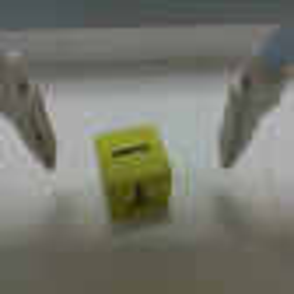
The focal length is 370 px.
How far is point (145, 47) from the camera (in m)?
0.273
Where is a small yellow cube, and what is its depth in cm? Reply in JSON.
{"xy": [134, 169], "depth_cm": 17.6}
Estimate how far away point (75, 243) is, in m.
0.192
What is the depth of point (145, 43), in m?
0.271
